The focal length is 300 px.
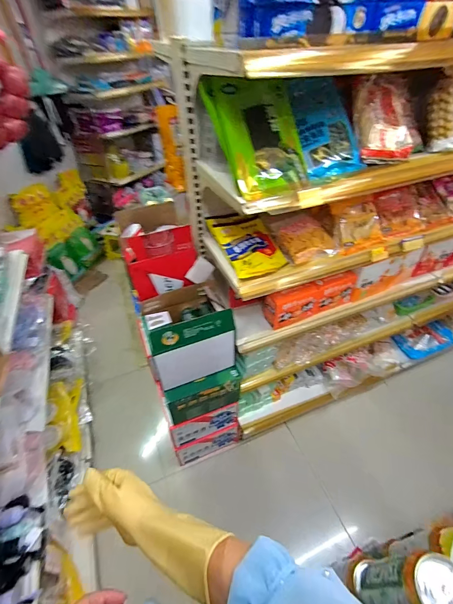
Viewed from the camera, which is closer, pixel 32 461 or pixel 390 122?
pixel 390 122

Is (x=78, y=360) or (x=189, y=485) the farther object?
(x=78, y=360)

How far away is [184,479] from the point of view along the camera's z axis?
1321mm

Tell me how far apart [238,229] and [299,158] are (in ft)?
1.038

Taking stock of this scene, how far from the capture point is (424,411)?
65.78 inches

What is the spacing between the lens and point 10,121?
142.5cm

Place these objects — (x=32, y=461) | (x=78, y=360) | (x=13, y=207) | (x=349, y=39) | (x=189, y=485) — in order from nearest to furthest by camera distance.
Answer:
(x=349, y=39), (x=32, y=461), (x=189, y=485), (x=78, y=360), (x=13, y=207)

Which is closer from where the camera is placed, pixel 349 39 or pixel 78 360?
pixel 349 39

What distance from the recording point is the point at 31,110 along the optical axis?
7.098 ft

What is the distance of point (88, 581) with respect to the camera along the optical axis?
0.976m

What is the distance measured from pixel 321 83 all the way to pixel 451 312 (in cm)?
142.3

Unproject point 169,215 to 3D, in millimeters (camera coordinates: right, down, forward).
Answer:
(-210, -320, 1101)

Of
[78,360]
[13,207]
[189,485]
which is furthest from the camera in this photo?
[13,207]

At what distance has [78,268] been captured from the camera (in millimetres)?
2209

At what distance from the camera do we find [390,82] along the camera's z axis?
0.701 meters

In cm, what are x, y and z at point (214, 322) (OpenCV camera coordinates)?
(-3.4, 6.0, 86.9)

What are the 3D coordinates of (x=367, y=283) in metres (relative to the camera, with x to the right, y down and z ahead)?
(0.509, -0.067, 1.065)

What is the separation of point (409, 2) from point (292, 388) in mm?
1275

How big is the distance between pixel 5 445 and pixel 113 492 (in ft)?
2.202

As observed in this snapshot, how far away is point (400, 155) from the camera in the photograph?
2.451ft

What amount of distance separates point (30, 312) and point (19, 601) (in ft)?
3.284

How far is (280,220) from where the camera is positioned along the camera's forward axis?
964 mm

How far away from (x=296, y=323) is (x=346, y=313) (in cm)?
25.1
